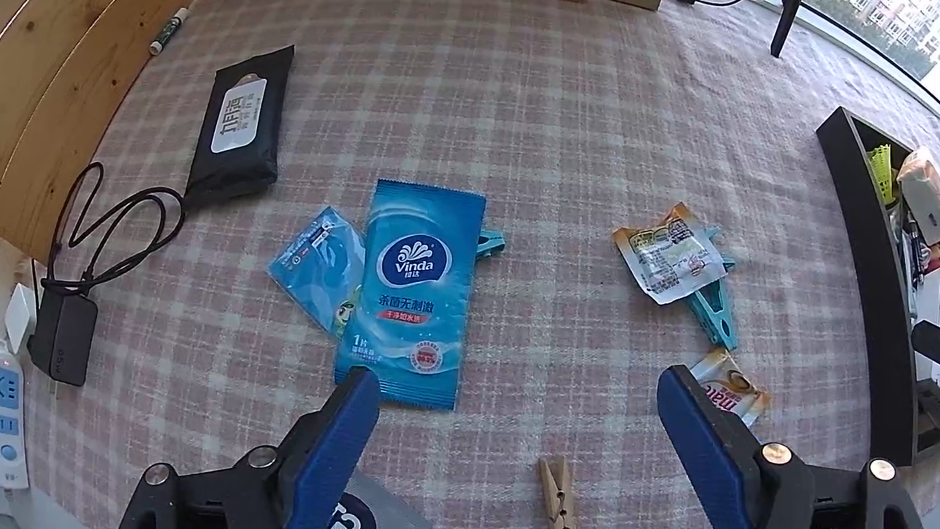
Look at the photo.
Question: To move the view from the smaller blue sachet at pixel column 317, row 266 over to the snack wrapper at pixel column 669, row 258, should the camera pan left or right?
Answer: right

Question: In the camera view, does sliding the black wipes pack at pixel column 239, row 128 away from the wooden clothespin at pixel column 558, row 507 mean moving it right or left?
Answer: left

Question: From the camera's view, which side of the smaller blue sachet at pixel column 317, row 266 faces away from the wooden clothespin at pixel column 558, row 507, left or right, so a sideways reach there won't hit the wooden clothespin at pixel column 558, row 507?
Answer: left

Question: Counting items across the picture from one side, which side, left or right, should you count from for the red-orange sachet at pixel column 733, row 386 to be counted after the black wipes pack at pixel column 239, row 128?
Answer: left

